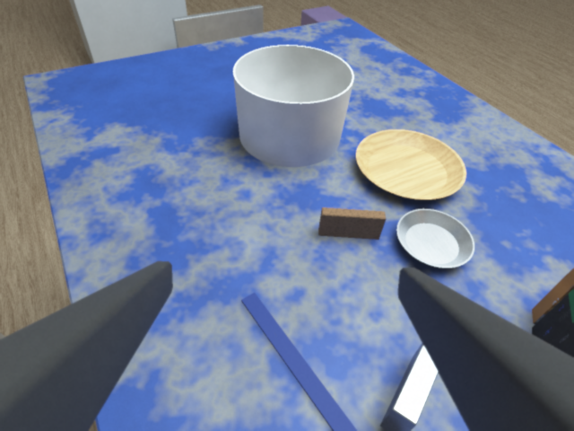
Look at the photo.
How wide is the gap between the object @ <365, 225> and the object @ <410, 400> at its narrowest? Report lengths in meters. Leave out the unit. 0.127
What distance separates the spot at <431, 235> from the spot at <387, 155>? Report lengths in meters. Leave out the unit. 0.136
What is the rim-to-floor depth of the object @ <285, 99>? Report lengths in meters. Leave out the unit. 0.086
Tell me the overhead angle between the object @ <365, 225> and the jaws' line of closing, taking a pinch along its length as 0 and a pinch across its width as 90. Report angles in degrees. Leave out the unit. 2
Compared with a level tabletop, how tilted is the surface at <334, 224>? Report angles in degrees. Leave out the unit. 90
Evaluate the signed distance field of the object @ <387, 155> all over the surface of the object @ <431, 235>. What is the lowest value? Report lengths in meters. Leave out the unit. 0.012
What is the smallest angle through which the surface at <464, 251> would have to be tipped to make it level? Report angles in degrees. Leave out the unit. 45
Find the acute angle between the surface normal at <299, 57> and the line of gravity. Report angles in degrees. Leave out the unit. 88
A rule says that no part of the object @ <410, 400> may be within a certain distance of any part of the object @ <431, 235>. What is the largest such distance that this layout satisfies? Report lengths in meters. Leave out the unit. 0.092
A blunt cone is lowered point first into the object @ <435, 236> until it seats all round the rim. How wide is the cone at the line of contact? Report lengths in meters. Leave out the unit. 0.075
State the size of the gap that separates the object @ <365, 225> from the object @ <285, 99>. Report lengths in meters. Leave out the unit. 0.102
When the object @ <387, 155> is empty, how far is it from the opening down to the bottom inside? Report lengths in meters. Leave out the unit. 0.013
